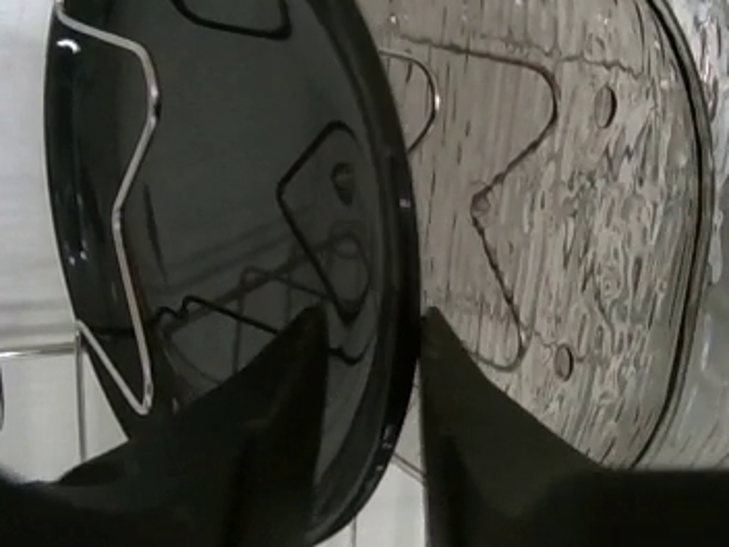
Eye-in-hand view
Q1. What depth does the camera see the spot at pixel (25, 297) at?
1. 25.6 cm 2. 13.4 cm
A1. 1

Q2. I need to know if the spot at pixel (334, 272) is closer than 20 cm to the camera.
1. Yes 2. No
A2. 1

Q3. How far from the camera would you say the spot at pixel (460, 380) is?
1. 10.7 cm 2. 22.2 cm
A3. 1

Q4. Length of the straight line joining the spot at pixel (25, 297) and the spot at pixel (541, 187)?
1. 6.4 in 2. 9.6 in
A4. 1

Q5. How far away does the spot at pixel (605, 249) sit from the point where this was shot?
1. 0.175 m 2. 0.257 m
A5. 1

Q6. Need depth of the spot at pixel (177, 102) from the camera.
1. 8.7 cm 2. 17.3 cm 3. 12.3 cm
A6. 2

